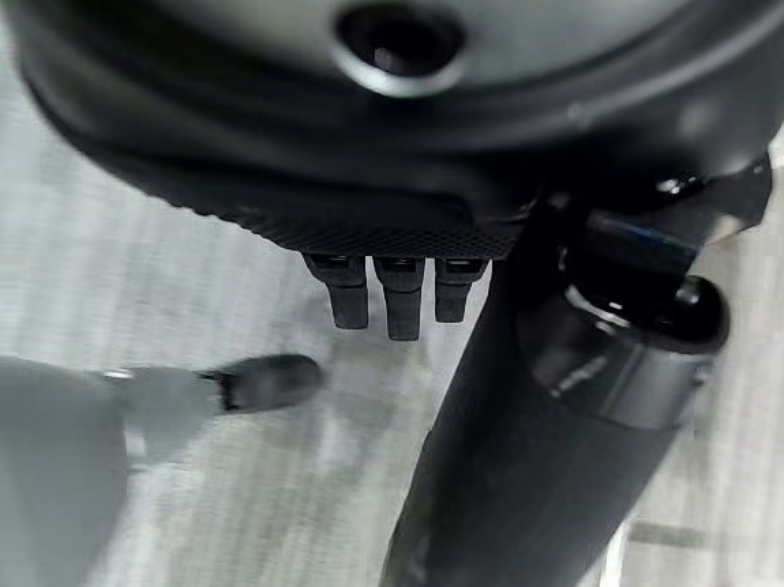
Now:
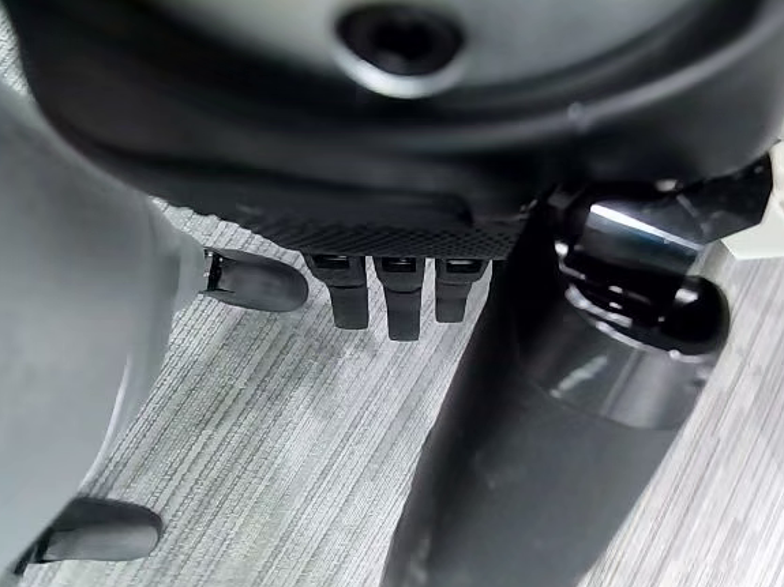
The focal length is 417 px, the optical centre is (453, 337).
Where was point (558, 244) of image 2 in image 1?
on the gripper
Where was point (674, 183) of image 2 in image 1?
on the gripper
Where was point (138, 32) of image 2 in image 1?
on the gripper
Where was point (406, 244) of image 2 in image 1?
on the gripper
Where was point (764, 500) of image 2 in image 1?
out of view
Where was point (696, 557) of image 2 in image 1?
out of view
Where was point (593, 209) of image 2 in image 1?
moved
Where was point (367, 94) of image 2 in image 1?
on the gripper
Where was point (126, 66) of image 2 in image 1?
on the gripper
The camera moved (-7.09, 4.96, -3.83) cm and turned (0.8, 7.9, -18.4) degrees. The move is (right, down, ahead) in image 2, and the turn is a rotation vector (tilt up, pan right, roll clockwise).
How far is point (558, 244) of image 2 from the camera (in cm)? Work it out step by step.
Same point in image 1: it moves with the camera, so can't triangulate
Depth ≈ 5.4 cm
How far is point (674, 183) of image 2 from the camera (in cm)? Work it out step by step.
Same point in image 1: it moves with the camera, so can't triangulate
Depth ≈ 5.4 cm
